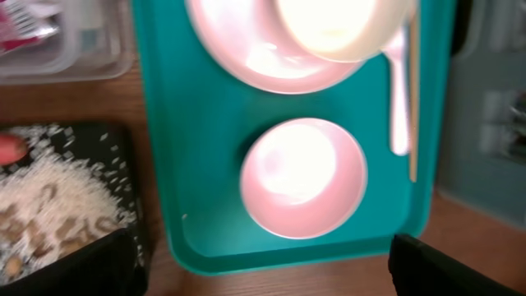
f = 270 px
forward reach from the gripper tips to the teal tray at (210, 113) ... 18.5 cm
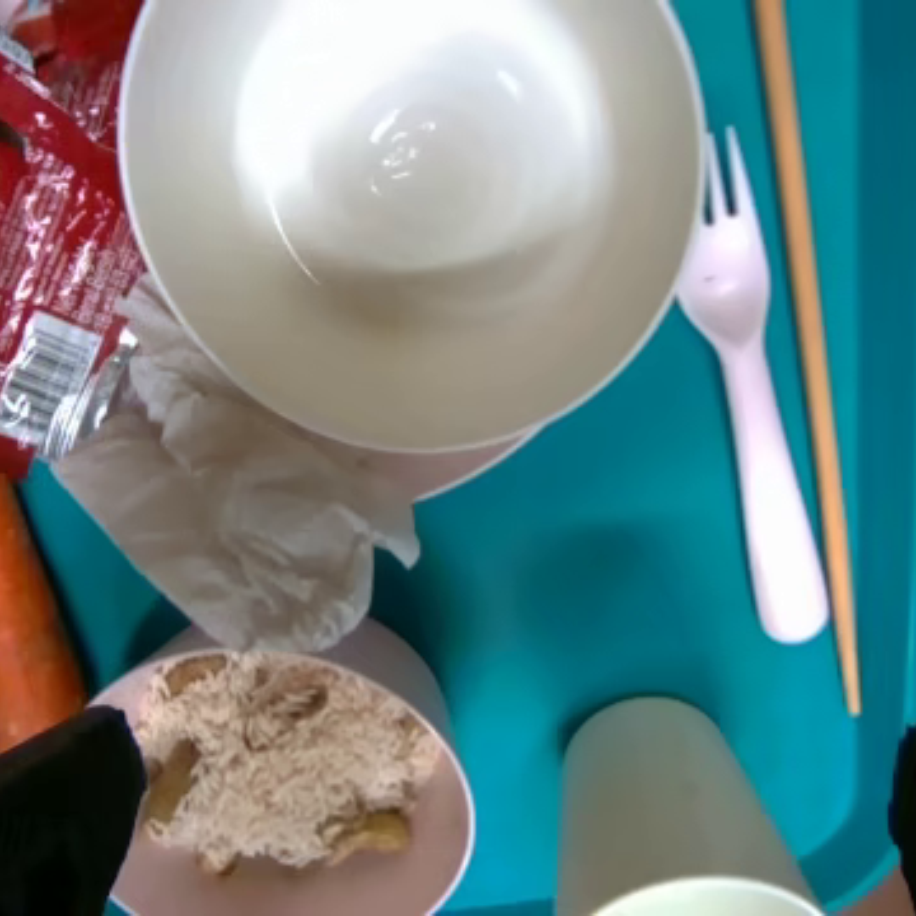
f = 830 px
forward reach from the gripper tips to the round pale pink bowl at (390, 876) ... 11.0 cm
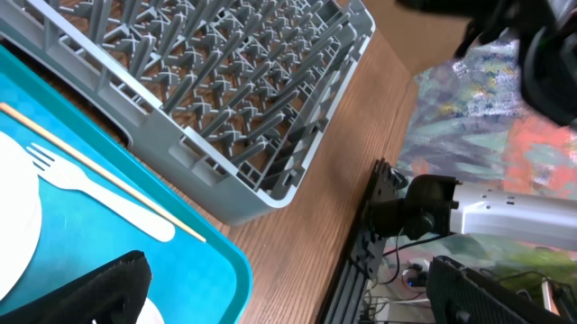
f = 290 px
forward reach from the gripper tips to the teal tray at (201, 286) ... 16.8 cm
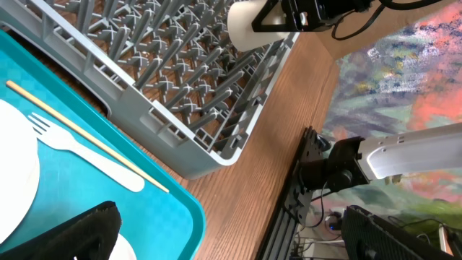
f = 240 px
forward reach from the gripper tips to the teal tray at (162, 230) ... 16.8 cm
